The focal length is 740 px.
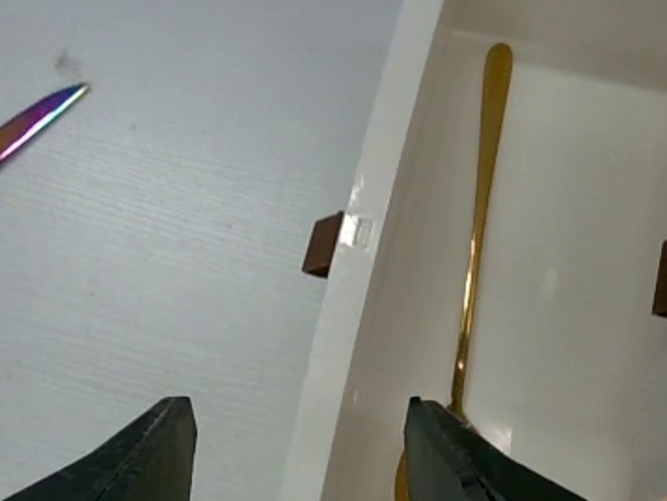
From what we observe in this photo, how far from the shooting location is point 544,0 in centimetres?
29.2

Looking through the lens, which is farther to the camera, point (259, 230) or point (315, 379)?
point (259, 230)

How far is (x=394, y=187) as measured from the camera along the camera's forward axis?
248 mm

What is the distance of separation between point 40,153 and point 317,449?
0.269 meters

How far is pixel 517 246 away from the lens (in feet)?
1.033

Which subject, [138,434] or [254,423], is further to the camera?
[254,423]

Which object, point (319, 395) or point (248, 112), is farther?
point (248, 112)

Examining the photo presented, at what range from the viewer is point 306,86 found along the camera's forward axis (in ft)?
1.351

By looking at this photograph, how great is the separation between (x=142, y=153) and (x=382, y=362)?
0.627ft

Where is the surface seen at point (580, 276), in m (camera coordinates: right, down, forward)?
(0.102, 0.011, 0.310)

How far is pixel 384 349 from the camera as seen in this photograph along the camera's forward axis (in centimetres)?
30.5

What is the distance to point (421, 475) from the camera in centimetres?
12.6

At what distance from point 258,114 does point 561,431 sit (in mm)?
228

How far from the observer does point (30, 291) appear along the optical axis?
39.1 cm

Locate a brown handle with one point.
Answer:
(321, 246)

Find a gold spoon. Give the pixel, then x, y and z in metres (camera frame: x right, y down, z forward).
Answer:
(476, 241), at (0.060, -0.003, 0.315)

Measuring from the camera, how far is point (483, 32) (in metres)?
0.322

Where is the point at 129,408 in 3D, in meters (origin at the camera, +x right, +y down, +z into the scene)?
(-0.107, 0.083, 0.376)

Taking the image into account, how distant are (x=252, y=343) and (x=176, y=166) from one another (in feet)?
0.350
